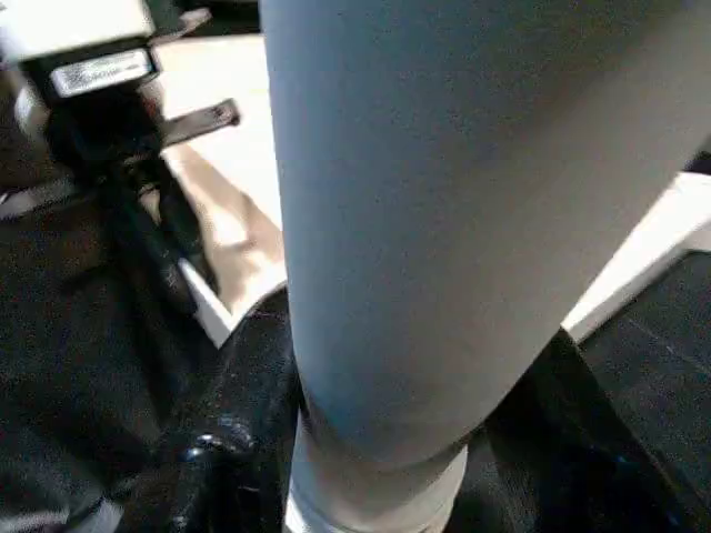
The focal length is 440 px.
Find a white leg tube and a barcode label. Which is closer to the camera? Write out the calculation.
White leg tube: pixel (474, 149), depth ≈ 4.2 cm
Barcode label: pixel (107, 71), depth ≈ 15.7 cm
Comparison: 4.2 < 15.7
Closer: white leg tube
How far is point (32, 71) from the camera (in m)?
0.153
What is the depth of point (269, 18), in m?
0.043
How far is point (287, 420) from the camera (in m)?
0.075
